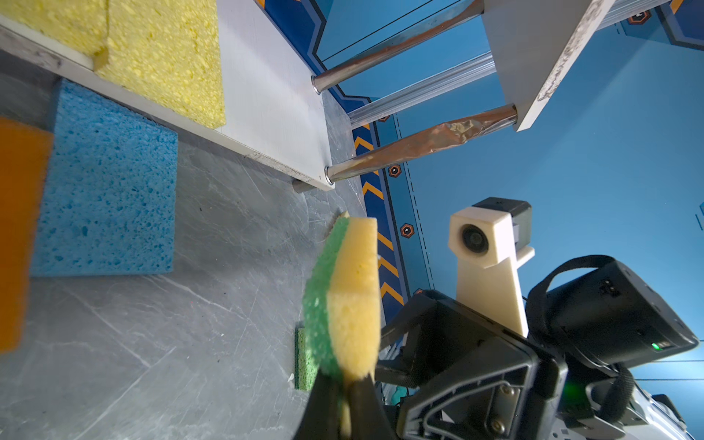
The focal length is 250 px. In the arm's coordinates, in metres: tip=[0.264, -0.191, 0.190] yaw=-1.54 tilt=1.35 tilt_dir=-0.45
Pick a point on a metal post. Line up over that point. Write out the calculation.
Metal post: pixel (448, 135)
Where the gripper would land: (87, 373)
Offset right in the picture ≈ 0.172 m
Offset up in the picture ≈ 0.261 m
Picture right, in the arm's axes = (cos(yaw), sin(yaw)) = (cos(-1.54), sin(-1.54)) = (0.031, -1.000)
Picture up, in the arm's axes = (-sin(yaw), cos(yaw)) = (1.000, 0.031)
Move = offset right × picture right + offset up × picture up = 0.172 × (0.031, -1.000) + 0.261 × (1.000, 0.031) = (0.266, -0.164) m
Goal = tip + move = (0.264, -0.191) + (0.266, -0.164) = (0.530, -0.355) m
Length of the move = √(0.266² + (-0.164)²) = 0.312 m
Lined up before moving (within 0.02 m)? 0.312 ≥ 0.02, so no
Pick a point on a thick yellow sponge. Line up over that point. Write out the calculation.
Thick yellow sponge: pixel (160, 58)
Where the gripper would land: (87, 373)
Offset right in the picture ≈ -0.071 m (measured parallel to the ground, though from here the point appears right of the landing spot)
Offset up in the picture ≈ 0.158 m
Picture right, in the arm's axes = (cos(yaw), sin(yaw)) = (cos(-1.54), sin(-1.54)) = (0.031, -1.000)
Picture up, in the arm's axes = (-sin(yaw), cos(yaw)) = (1.000, 0.031)
Move = offset right × picture right + offset up × picture up = -0.071 × (0.031, -1.000) + 0.158 × (1.000, 0.031) = (0.156, 0.076) m
Goal = tip + move = (0.264, -0.191) + (0.156, 0.076) = (0.420, -0.115) m
Length of the move = √(0.156² + 0.076²) = 0.174 m
Lined up before moving (within 0.02 m)? 0.174 ≥ 0.02, so no
